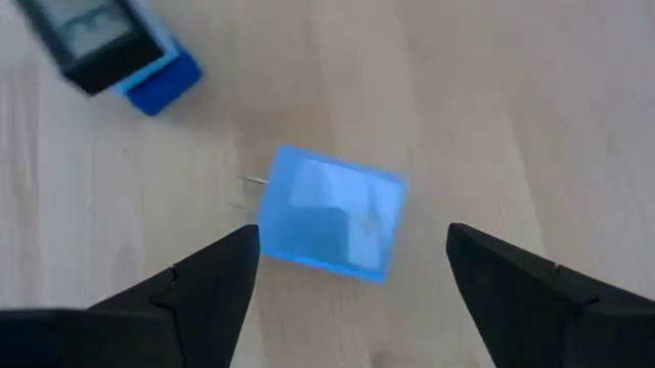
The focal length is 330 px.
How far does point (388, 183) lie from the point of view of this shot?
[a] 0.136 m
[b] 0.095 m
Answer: a
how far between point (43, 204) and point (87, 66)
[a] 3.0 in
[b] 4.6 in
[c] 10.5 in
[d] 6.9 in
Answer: a
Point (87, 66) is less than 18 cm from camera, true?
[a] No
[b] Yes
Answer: b
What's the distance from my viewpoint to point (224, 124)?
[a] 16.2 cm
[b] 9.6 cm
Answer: a
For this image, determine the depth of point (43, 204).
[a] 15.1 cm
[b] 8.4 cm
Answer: a
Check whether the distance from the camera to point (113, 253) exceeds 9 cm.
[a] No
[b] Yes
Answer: b
